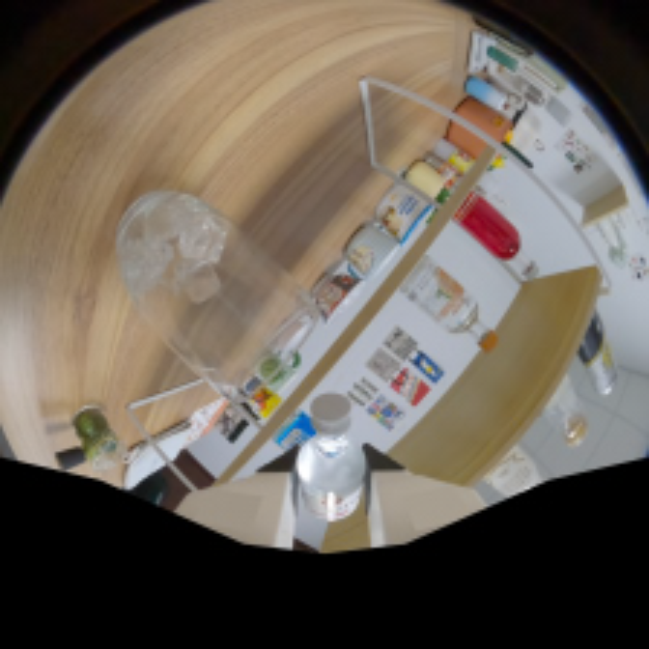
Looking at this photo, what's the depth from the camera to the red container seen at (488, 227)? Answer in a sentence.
The red container seen at (488, 227) is at a depth of 17.3 cm.
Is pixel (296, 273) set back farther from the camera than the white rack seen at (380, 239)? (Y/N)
N
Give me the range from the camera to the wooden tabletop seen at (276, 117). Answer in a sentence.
The distance between the lens and the wooden tabletop seen at (276, 117) is 15.0 cm.
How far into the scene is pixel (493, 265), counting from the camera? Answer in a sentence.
From the lens, pixel (493, 265) is about 171.4 cm away.
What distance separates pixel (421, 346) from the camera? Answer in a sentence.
The camera is separated from pixel (421, 346) by 191.3 cm.
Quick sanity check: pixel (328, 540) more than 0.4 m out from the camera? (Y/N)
N
